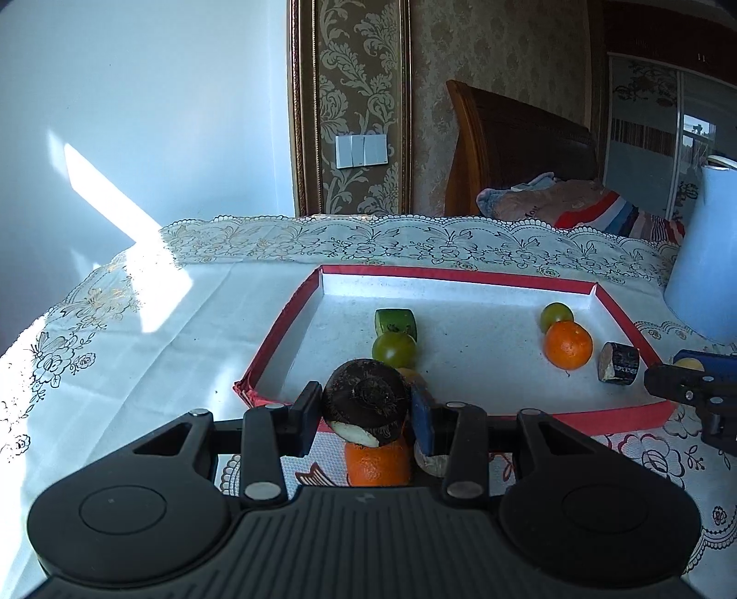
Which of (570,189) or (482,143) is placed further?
(570,189)

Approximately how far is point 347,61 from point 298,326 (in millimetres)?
785

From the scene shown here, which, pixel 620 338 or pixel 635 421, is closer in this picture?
pixel 635 421

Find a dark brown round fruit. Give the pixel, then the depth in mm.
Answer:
(365, 396), 135 mm

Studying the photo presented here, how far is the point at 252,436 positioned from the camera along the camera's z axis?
0.272ft

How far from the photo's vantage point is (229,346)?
0.292 m

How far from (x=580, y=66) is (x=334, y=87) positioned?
85.95 inches

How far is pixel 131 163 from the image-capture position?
59.8cm

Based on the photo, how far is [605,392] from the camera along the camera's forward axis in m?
0.227

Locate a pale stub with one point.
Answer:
(430, 463)

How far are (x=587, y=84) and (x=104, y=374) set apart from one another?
299.4cm

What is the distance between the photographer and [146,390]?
0.237 m

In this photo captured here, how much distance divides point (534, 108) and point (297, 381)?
1793mm

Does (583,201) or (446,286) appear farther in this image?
(583,201)

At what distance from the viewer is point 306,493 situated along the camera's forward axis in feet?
0.192

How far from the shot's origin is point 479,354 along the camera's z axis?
0.279 meters

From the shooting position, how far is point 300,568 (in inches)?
1.58

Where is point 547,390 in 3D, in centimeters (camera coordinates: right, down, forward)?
(14.4, 6.5, 23.8)

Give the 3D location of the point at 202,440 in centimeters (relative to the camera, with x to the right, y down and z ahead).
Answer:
(-4.2, 3.5, 7.8)

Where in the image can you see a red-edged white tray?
(465,276)
